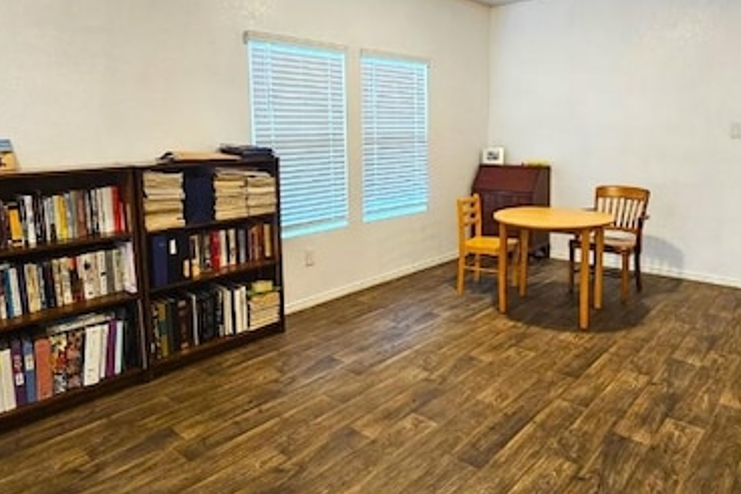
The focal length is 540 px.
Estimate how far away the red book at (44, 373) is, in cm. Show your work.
Edge pixels: (42, 337), (45, 399)
True size ≈ 28.0 cm
Apparent size = √((45 - 42)² + (399 - 337)²) = 62 px
Depth = focal length · true size / apparent size = 540 · 28.0 / 62 = 243.9 cm
